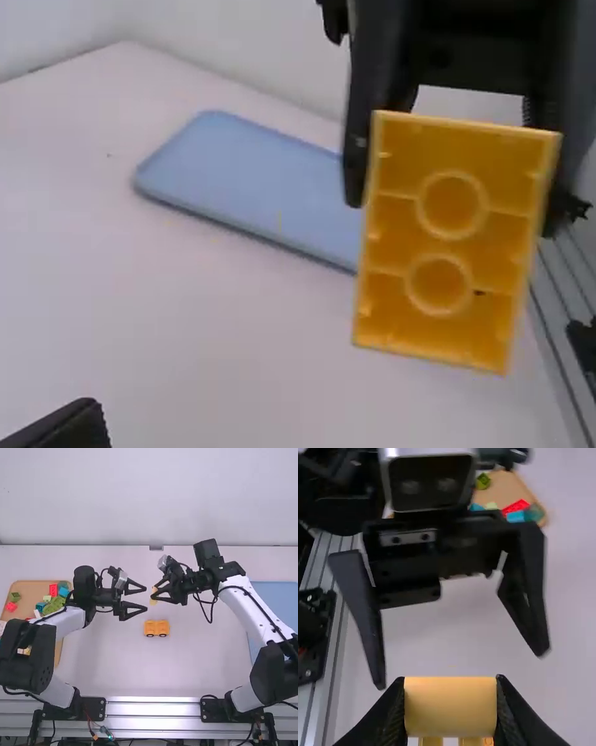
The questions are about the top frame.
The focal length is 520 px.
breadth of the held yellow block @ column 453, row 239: 3.2 cm
